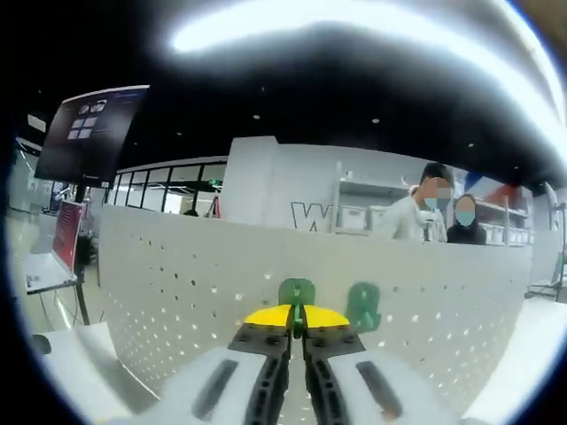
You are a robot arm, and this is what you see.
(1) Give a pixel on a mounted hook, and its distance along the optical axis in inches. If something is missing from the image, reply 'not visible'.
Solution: <363, 306>, 5.0 inches
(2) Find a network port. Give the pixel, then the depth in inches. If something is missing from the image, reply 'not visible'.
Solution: not visible
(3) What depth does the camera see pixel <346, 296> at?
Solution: Around 5.2 inches.
